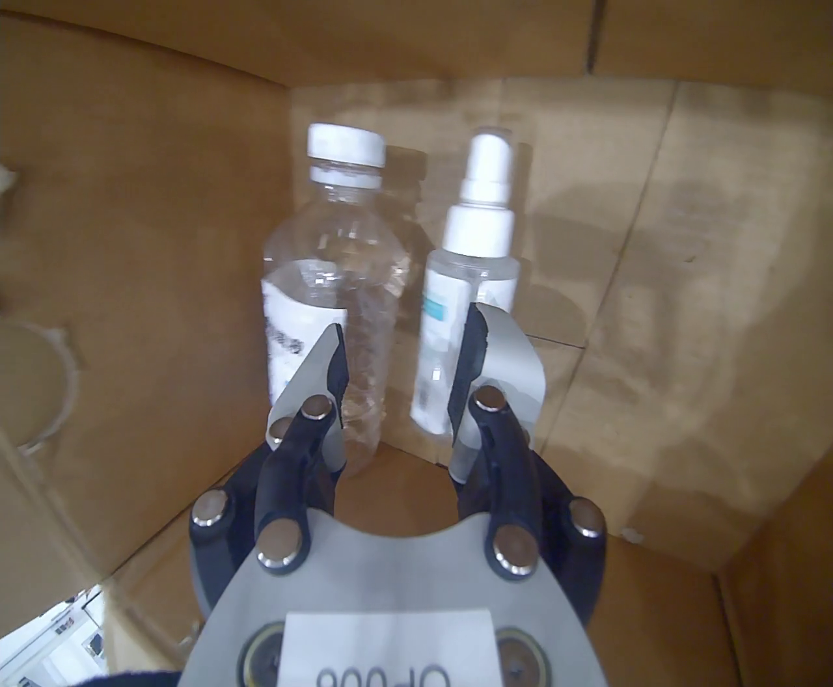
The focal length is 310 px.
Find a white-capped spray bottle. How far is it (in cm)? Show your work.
Position in the image: (472, 268)
Opposite edges: (425, 273), (514, 291)
Apparent size = √((514 - 425)² + (291 - 273)²) = 91 px
True size ≈ 3.6 cm
Depth = focal length · true size / apparent size = 310 · 3.6 / 91 = 12.3 cm
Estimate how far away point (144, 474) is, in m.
0.147
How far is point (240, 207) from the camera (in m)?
0.157
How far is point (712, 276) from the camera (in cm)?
11.2
